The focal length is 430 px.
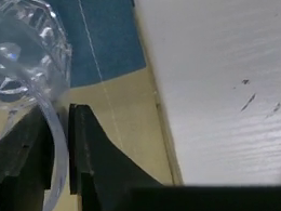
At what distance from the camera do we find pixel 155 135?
0.236 meters

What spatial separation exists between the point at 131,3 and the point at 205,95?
0.062m

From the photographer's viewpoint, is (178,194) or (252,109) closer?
(178,194)

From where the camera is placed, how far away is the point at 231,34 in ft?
0.707

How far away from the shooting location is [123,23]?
211mm

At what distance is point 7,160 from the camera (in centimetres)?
9.2

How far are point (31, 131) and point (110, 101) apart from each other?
0.115m

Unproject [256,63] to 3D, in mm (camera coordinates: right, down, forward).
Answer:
(57, -22, 222)

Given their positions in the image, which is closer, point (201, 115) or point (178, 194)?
point (178, 194)

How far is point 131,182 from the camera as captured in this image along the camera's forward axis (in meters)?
0.084

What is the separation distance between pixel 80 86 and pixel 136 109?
33 mm

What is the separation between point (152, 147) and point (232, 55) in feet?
0.213

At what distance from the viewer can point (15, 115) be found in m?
0.220

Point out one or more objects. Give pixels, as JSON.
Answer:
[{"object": "glass", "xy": [5, 52]}]

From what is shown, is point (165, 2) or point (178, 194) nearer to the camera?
point (178, 194)

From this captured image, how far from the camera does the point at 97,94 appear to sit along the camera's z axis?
0.226 metres

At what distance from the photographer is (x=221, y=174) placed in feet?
0.808

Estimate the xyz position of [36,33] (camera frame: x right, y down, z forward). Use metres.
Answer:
(-0.051, -0.035, 0.200)
